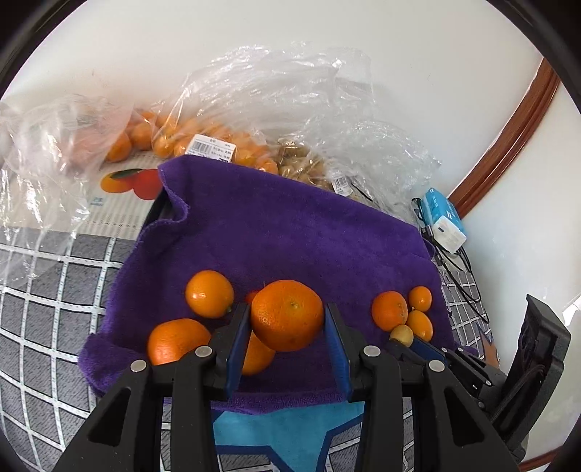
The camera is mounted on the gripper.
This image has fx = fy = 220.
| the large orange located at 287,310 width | 1.4 in |
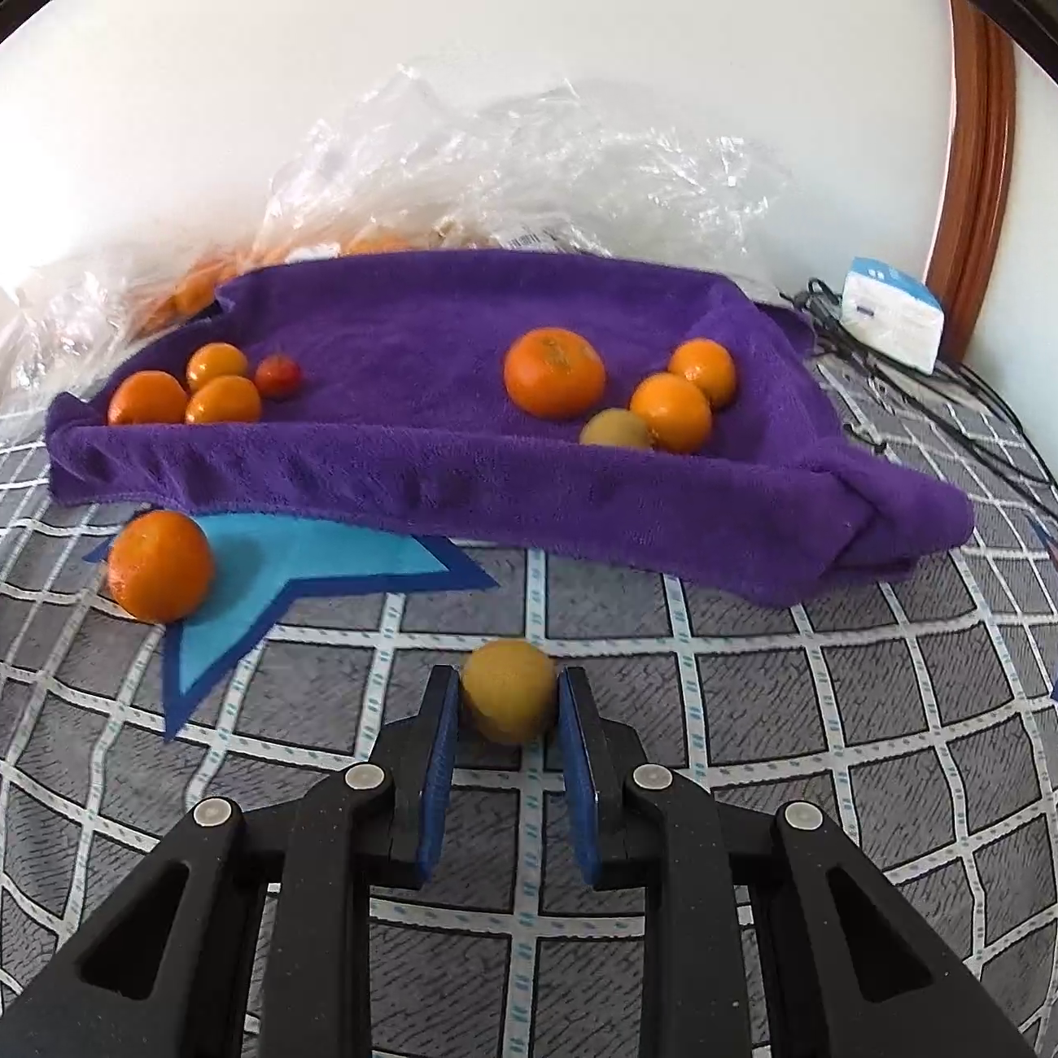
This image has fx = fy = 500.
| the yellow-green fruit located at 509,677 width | 0.8 in |
